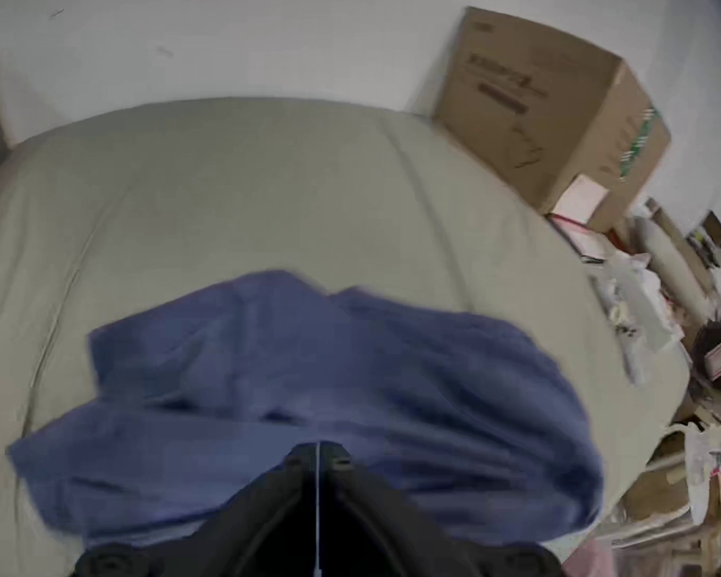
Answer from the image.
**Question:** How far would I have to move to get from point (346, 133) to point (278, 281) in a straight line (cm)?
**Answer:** 52.3 centimeters

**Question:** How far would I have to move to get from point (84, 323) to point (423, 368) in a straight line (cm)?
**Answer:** 35.3 centimeters

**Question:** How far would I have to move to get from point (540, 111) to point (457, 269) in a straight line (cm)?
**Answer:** 61.3 centimeters

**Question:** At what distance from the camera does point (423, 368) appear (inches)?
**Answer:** 11.1 inches

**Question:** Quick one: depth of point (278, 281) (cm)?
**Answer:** 30.5 centimeters

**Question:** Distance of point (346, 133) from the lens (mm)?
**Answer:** 670 millimeters

